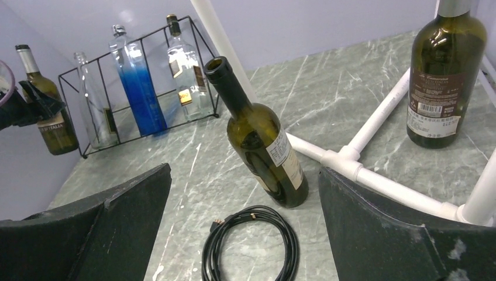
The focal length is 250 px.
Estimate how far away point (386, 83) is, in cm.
54.3
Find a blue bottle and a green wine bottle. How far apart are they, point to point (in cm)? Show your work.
Blue bottle: at (126, 51), depth ≈ 71.6 cm
Green wine bottle: at (55, 128), depth ≈ 66.5 cm
Difference in the image plane ≈ 27.5 cm
Depth difference = 71.6 - 66.5 = 5.1 cm
Straight-line distance = sqrt(difference in the image plane^2 + depth difference^2) = sqrt(27.5^2 + 5.1^2) = 28.0 cm
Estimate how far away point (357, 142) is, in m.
0.450
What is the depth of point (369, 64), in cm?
60.0
